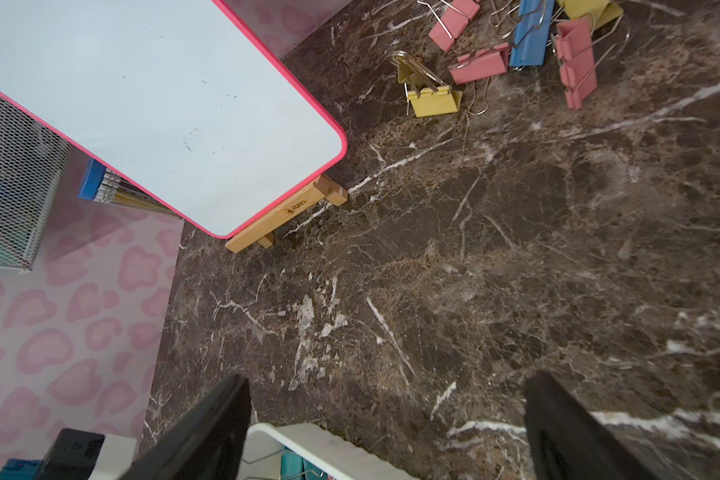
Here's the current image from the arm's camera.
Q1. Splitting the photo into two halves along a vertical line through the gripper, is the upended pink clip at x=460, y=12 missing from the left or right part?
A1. left

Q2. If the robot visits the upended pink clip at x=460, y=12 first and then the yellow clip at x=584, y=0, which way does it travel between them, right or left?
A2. right

